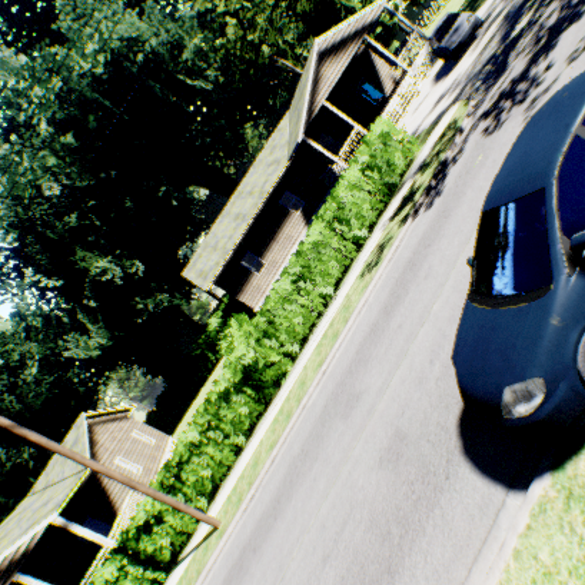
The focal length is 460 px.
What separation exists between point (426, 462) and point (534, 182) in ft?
13.2

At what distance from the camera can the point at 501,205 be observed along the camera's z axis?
4.79 metres

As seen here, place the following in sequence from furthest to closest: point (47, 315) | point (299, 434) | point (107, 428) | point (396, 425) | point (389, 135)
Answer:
point (47, 315)
point (107, 428)
point (389, 135)
point (299, 434)
point (396, 425)

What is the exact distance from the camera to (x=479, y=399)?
4.51m

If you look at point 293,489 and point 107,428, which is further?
point 107,428

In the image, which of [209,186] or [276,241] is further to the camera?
[209,186]

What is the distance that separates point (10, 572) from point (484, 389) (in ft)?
74.5

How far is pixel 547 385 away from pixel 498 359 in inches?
22.1

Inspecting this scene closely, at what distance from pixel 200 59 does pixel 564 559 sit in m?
44.6

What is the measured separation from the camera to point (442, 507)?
5515 mm

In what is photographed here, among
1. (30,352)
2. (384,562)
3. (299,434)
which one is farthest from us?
(30,352)

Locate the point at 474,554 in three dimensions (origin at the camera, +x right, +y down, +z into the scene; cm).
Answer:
(193, 274, 469)

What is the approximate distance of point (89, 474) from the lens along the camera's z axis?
82.3 feet

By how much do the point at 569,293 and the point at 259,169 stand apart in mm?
32433

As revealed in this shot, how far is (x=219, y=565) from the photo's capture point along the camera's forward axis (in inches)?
478

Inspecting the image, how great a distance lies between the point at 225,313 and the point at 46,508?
1955 centimetres

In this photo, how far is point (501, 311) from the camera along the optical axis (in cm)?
451

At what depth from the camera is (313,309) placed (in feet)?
59.1

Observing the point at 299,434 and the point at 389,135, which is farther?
the point at 389,135

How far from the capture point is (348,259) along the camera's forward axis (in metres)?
16.8

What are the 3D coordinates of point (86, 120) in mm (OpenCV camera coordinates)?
(-16763, -14288, 39621)

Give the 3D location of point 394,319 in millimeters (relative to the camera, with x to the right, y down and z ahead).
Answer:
(2381, 614, 10323)

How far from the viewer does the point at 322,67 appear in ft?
88.4
